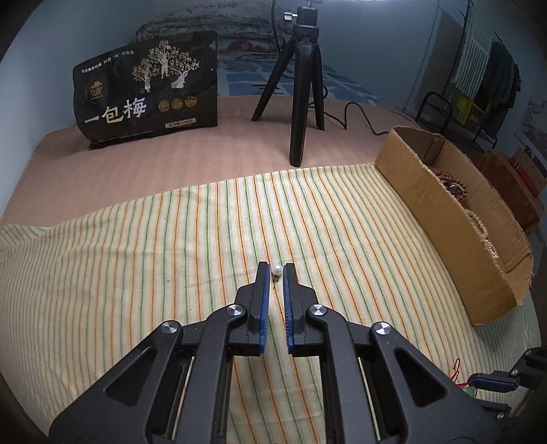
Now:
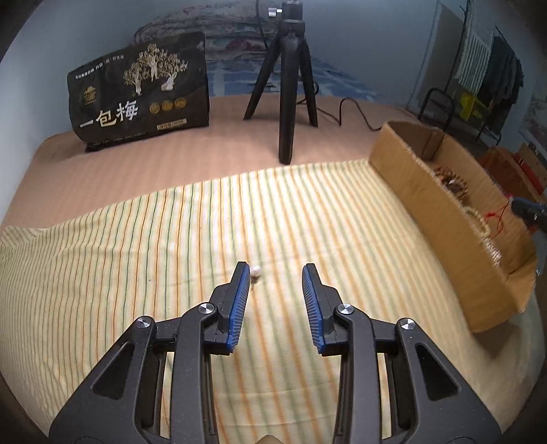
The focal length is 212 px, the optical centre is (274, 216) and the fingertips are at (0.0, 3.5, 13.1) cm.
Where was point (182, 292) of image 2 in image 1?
[203, 293]
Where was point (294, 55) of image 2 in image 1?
[308, 60]
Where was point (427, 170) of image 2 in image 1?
[433, 175]
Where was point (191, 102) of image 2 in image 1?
[201, 102]
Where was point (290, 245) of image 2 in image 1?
[308, 244]
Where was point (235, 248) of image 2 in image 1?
[255, 248]
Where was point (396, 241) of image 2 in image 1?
[404, 242]
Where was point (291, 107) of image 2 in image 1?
[303, 111]
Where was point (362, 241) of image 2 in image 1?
[374, 241]
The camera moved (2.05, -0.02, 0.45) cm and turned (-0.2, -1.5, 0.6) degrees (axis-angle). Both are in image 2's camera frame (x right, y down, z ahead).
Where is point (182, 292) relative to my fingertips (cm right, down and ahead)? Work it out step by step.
In image 1: (203, 293)
Lens distortion: too large to triangulate
Depth by eye ≈ 13.6 cm
Right of the camera ≈ -6.7 cm
Down from the camera ≈ 5.6 cm
Offset = (right, down, depth) - fingertips = (-6.7, 5.6, 13.6) - (0.0, 3.5, 13.1) = (-6.7, 2.1, 0.5) cm
Between the fingers? no
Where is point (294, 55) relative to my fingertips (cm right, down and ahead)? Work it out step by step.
In image 1: (308, 60)
Lens distortion: too large to triangulate
Depth by eye ≈ 18.7 cm
Right of the camera ≈ 2.3 cm
Down from the camera ≈ -18.2 cm
Offset = (right, down, depth) - fingertips = (2.3, -18.2, 18.7) - (0.0, 3.5, 13.1) = (2.3, -21.7, 5.6) cm
Between the fingers? no
